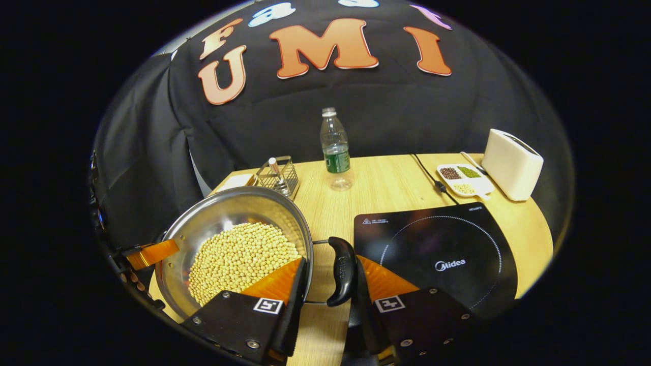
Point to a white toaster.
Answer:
[511, 163]

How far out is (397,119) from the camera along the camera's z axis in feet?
1.703

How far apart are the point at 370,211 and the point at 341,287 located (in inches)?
10.41

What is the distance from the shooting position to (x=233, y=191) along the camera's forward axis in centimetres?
24.2

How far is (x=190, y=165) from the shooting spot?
1.923 ft

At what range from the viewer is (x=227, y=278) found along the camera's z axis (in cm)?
16.5

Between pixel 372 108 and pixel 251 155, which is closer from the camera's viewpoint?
pixel 372 108

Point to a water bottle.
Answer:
(334,150)

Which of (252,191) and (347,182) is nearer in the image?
(252,191)

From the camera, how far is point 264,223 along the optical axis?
0.248 m

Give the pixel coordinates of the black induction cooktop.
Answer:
[442,254]

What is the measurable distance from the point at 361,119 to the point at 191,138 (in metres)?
0.767

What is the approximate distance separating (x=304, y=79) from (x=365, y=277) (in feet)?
2.085

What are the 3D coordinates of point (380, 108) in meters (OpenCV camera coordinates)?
(0.196, -0.321, 0.506)

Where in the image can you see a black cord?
[427,173]

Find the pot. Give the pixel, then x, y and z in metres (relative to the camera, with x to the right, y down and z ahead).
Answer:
(224, 209), at (-0.183, 0.046, 0.247)

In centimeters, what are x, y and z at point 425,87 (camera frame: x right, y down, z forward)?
(36.7, -41.6, 41.1)

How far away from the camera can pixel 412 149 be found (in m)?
0.585

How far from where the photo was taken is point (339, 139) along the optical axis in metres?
0.364

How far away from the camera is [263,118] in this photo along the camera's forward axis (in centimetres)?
55.0

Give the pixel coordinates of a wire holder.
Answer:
(278, 176)

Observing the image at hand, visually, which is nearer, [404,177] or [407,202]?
[407,202]

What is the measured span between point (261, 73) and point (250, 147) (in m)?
0.361
